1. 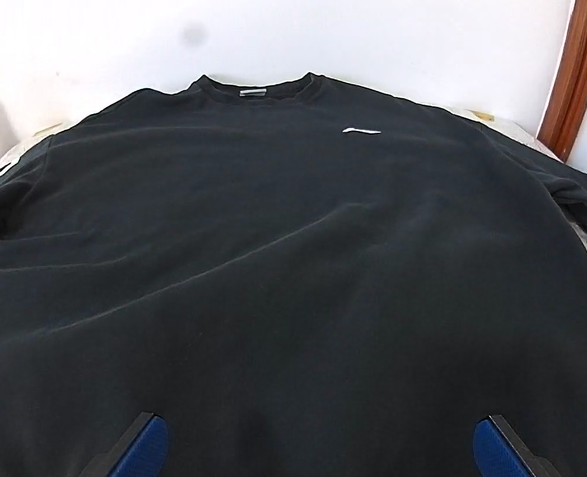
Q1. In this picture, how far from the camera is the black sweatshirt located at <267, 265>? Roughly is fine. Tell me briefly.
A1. Roughly 23 centimetres from the viewpoint.

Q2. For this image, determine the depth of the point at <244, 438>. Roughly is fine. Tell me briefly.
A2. Somewhere near 15 centimetres.

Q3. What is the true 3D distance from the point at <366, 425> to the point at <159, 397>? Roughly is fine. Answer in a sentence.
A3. I get 10 centimetres.

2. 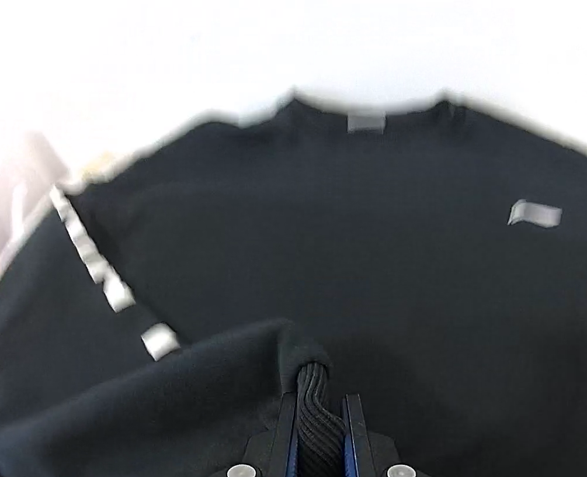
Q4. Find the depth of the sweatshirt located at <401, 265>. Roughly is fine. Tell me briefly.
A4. Roughly 23 centimetres from the viewpoint.

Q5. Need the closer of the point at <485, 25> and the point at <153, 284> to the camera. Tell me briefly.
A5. Going with the point at <153, 284>.

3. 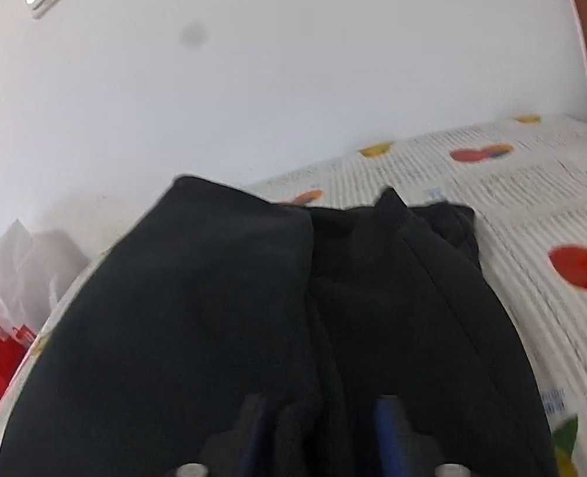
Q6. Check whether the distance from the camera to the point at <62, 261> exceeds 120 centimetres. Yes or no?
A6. No

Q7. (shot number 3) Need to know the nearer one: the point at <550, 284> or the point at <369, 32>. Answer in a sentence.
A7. It looks like the point at <550, 284> is nearer.

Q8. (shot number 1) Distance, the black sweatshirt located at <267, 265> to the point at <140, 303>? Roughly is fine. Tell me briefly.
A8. 9 centimetres

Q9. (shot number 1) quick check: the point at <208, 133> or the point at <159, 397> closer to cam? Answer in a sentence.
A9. Pretty sure it's the point at <159, 397>.

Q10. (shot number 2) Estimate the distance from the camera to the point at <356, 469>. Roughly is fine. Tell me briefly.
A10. 7 centimetres, roughly.

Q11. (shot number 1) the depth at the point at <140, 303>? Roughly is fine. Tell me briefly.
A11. 21 centimetres.

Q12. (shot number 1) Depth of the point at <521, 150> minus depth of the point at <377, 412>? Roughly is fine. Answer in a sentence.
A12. The point at <521, 150> is farther by 29 centimetres.

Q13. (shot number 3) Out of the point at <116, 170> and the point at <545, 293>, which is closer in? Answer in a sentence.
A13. The nearer one is the point at <545, 293>.

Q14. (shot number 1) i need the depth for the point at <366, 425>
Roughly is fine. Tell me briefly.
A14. Roughly 15 centimetres from the viewpoint.

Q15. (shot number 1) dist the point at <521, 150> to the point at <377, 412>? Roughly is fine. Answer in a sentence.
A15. My estimate is 46 centimetres.

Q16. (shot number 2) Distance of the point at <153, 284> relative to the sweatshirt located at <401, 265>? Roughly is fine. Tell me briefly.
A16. About 18 centimetres, straight-line.

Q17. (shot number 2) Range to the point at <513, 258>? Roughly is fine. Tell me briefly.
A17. Roughly 21 centimetres.

